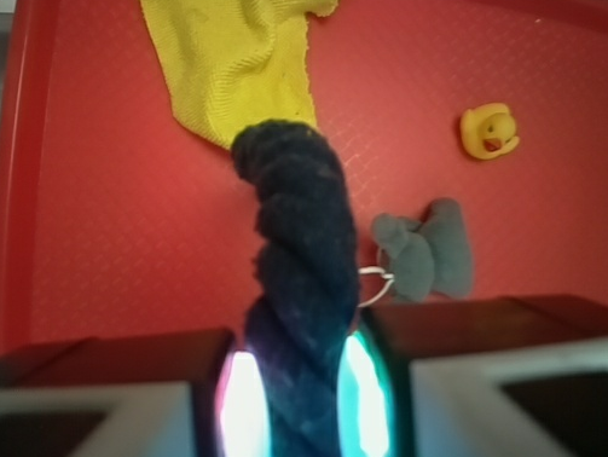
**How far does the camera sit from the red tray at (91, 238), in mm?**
215 mm

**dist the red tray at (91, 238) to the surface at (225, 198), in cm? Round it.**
8 cm

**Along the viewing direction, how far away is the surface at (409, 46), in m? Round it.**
0.23 m

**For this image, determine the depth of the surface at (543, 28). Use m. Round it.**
0.24 m

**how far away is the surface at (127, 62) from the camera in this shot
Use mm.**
213 mm

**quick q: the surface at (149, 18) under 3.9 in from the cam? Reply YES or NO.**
NO

